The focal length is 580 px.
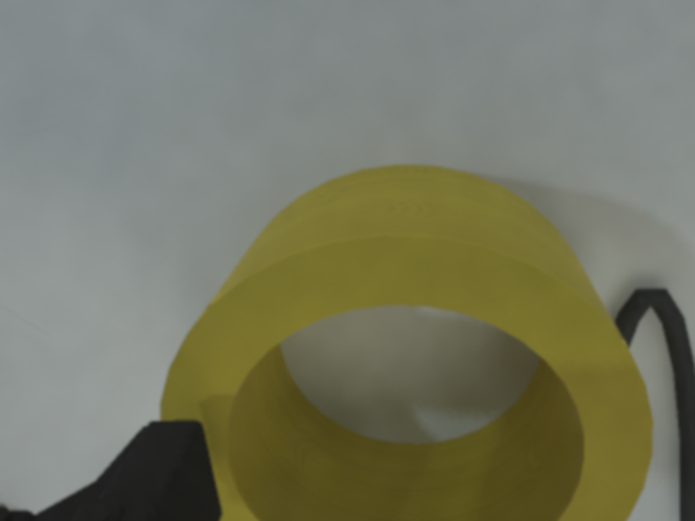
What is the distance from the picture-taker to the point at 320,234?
0.363ft

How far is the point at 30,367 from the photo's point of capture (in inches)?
7.35

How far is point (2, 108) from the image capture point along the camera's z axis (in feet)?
0.503

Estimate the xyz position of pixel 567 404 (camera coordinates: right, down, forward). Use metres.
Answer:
(0.052, 0.034, 0.131)

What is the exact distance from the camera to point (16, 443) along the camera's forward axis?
0.201m

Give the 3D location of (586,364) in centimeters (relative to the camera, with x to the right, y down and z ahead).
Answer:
(4.6, 2.0, 10.7)

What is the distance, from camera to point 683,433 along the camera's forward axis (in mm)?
162

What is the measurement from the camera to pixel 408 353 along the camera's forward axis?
16.8 cm

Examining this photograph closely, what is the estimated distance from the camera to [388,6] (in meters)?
0.131

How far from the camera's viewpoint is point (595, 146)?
13.6 centimetres

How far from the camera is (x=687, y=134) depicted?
5.20 inches

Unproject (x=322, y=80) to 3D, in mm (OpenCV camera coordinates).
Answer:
(-5, -43, 139)
